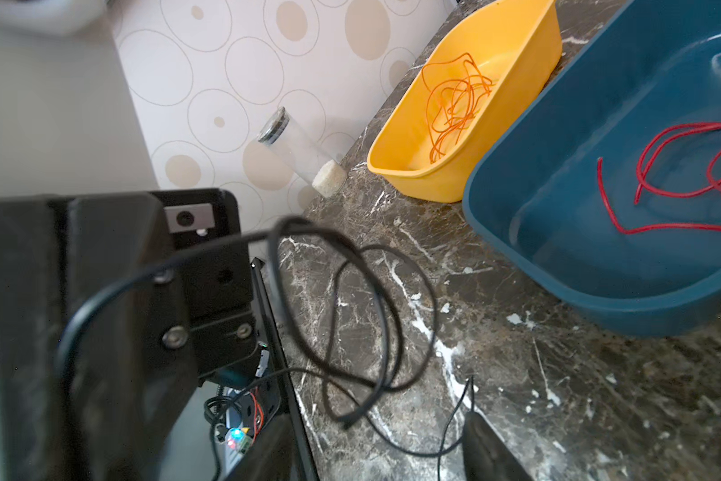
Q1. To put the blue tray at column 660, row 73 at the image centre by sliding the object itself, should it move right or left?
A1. left

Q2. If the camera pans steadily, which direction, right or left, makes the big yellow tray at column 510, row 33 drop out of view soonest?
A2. left

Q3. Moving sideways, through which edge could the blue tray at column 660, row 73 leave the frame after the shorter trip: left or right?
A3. right

